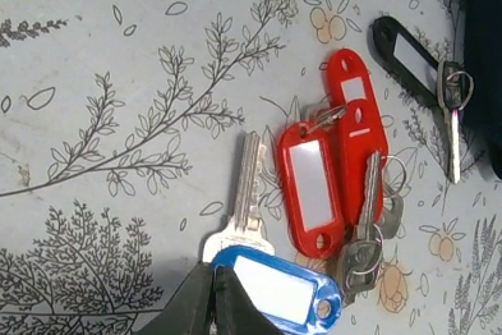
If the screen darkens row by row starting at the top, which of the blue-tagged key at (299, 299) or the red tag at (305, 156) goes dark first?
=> The red tag
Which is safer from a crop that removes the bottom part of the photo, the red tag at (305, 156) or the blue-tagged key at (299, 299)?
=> The red tag
